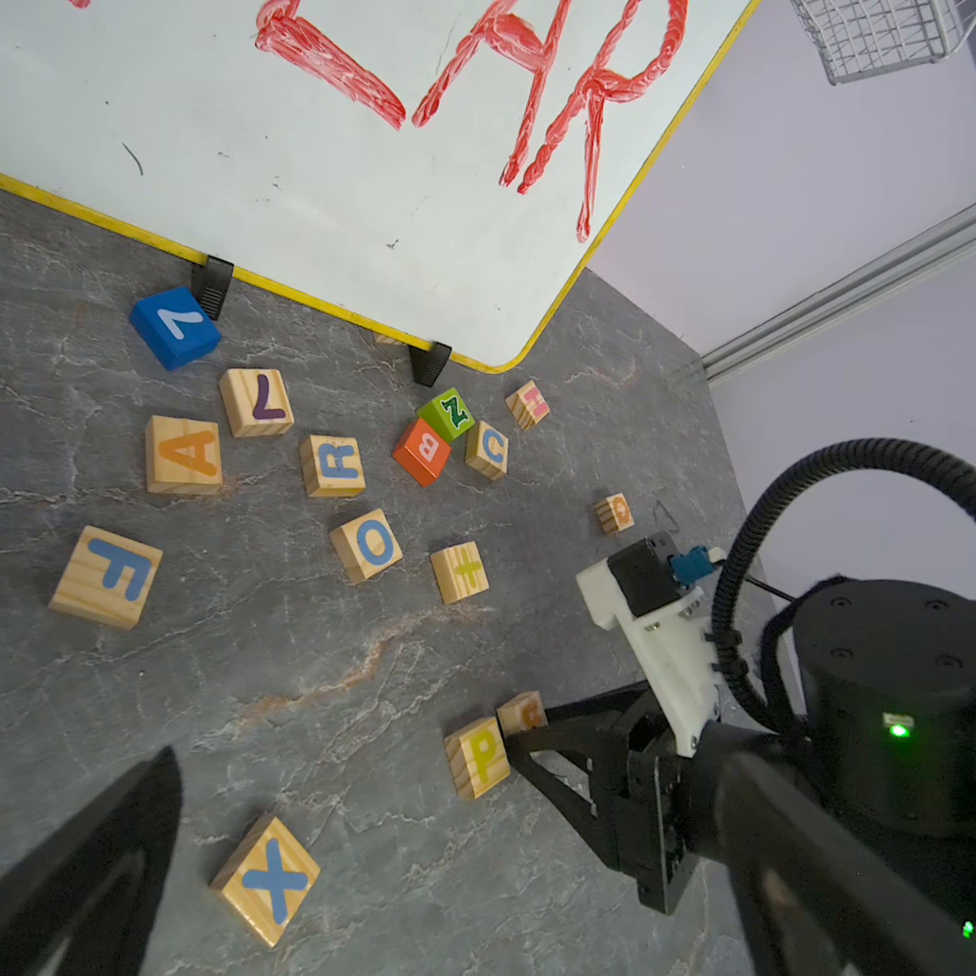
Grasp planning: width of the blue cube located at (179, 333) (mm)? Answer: 31 millimetres
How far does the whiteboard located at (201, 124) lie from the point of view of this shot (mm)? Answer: 253 millimetres
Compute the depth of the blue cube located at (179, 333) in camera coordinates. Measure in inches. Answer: 10.7 inches
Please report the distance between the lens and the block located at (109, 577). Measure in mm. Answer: 217 millimetres
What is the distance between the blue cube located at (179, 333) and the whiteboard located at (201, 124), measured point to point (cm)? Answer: 9.0 centimetres
